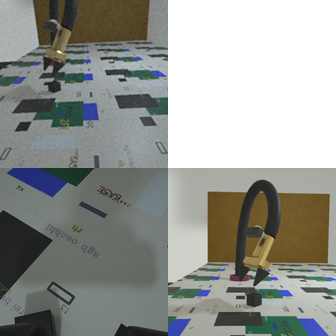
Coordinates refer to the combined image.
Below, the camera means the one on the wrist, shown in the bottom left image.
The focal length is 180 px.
(1) fingertips—the block distance?
a) 7.6 centimeters b) 3.9 centimeters
Solution: b
